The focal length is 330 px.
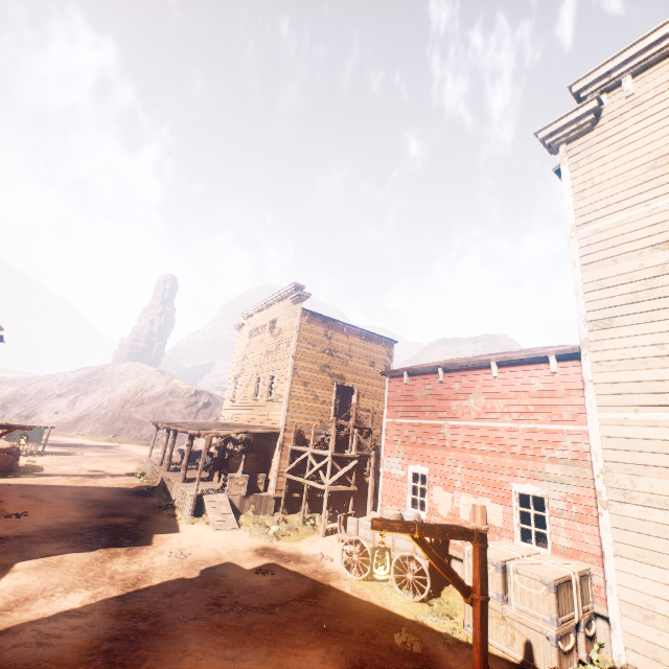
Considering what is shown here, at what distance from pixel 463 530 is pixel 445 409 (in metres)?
8.05

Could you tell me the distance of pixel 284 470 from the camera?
1742 cm

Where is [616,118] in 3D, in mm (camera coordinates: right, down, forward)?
(6303, -4830, 7484)

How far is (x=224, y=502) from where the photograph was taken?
15.1m

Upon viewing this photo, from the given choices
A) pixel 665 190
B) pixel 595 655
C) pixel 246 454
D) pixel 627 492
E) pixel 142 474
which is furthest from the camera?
pixel 142 474

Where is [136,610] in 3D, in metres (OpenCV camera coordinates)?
(-4.36, 6.08, 7.36)

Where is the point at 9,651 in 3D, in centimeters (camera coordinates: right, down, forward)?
(-558, 545, 575)

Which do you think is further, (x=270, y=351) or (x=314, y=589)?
(x=270, y=351)

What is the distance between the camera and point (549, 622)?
6805 millimetres

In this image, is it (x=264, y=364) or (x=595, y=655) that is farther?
(x=264, y=364)

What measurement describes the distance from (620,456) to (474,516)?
10.8ft

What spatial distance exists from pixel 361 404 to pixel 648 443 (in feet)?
53.8

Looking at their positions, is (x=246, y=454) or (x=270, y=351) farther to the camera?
(x=270, y=351)

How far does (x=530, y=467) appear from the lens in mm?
9656

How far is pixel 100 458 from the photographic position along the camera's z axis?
96.9ft

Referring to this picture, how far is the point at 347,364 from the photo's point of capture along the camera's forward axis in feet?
70.1

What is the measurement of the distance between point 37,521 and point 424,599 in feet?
44.9

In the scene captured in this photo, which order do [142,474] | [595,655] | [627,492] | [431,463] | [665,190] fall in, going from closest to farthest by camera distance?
1. [627,492]
2. [665,190]
3. [595,655]
4. [431,463]
5. [142,474]

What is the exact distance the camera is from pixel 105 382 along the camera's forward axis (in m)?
67.2

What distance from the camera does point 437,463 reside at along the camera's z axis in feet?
39.7

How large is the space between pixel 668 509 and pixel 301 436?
15.3 meters

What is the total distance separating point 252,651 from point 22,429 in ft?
46.0

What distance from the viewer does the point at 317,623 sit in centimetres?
766
